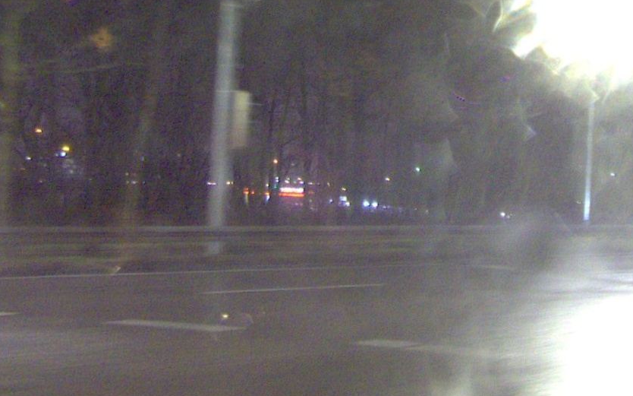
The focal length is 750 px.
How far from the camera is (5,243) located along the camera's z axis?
1646cm

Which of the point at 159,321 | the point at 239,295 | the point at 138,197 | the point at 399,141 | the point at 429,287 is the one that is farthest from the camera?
the point at 399,141

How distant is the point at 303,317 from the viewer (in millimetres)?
8505

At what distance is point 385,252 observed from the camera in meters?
16.8

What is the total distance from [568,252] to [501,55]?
638cm

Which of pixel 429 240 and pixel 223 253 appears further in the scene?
pixel 429 240

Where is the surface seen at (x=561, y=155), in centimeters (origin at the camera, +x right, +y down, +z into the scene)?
(852, -141, 2542)

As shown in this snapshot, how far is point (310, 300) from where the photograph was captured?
31.9 feet

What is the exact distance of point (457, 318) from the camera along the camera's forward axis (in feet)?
27.3

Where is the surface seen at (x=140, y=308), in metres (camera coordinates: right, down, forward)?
(-2.07, 1.25, 9.06)

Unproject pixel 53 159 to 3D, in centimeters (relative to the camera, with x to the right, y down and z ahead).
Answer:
(-936, -132, 2744)

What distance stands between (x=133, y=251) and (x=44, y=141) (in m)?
19.3

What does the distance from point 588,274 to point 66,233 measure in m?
9.78

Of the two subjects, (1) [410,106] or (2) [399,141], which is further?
(2) [399,141]

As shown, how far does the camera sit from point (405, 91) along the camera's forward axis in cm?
2115

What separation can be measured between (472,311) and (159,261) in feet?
24.0

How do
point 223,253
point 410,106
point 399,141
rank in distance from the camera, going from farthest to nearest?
point 399,141, point 410,106, point 223,253

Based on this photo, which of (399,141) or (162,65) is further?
(399,141)

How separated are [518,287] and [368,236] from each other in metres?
9.10

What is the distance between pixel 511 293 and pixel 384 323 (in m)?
3.13

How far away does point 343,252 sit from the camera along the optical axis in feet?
53.3

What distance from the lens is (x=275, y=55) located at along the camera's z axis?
829 inches

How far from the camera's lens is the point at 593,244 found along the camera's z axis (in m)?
20.0
